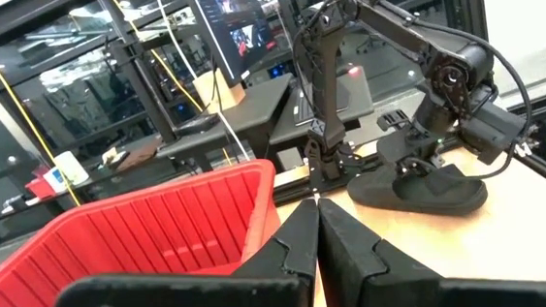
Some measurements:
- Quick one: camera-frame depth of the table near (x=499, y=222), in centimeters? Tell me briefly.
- Maybe 48.0 centimeters.
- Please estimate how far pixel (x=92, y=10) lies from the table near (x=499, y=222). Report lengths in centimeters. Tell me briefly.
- They're about 381.9 centimeters apart.
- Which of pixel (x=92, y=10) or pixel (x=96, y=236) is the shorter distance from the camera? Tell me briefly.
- The closer one is pixel (x=96, y=236).
